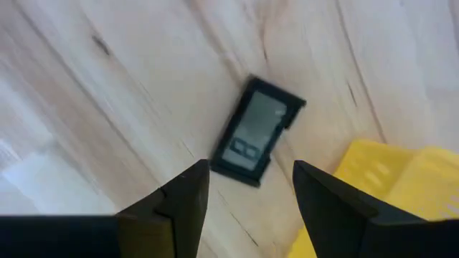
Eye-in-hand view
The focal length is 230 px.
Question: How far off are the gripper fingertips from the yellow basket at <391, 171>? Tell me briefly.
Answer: Something like 3.0 in.

